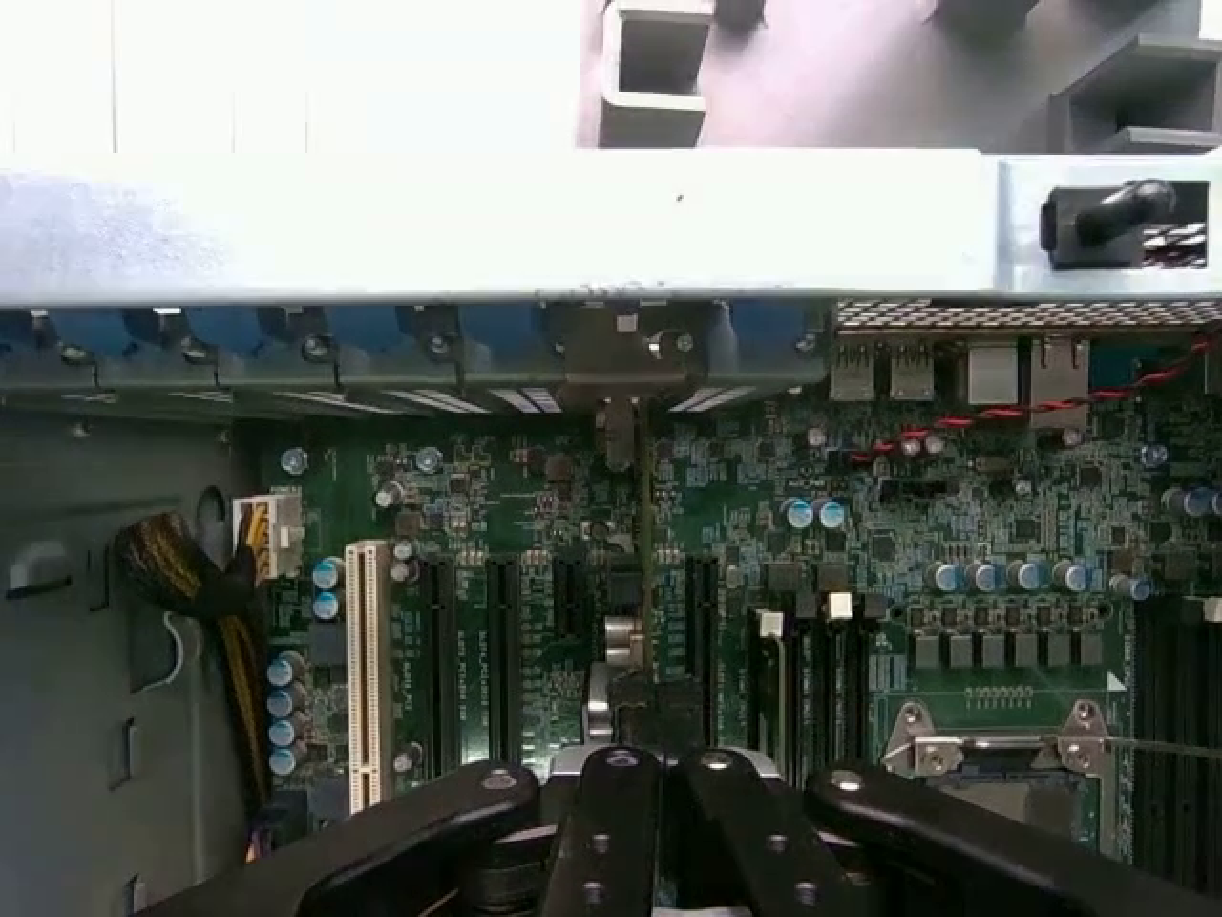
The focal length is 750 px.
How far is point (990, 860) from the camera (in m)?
0.083
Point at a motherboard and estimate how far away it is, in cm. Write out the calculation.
Pixel: (770, 581)
Edges: (269, 641), (1137, 621)
Size in the image = √((1137 - 269)² + (641 - 621)²) = 868 px
True size ≈ 27.5 cm
Depth = focal length × true size / size in the image = 750 × 27.5 / 868 = 23.8 cm
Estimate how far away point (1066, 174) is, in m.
0.086
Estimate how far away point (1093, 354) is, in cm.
22.6
